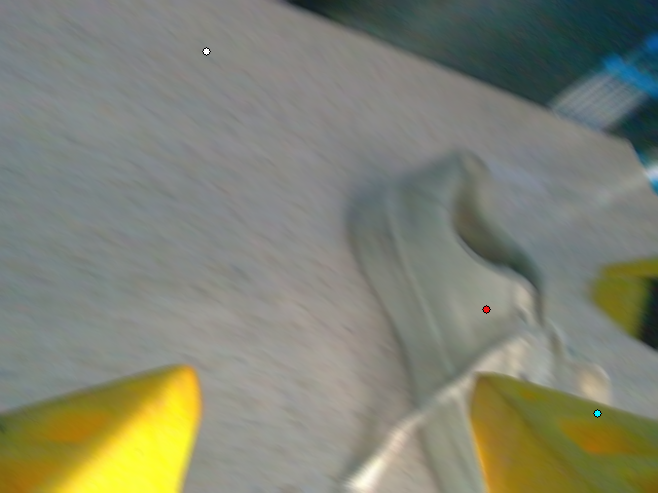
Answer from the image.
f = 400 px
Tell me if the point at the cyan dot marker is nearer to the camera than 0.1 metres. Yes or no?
Yes.
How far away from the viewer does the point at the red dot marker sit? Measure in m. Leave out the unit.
0.225
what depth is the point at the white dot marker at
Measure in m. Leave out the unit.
0.299
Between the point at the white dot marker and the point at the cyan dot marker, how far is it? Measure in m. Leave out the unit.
0.321
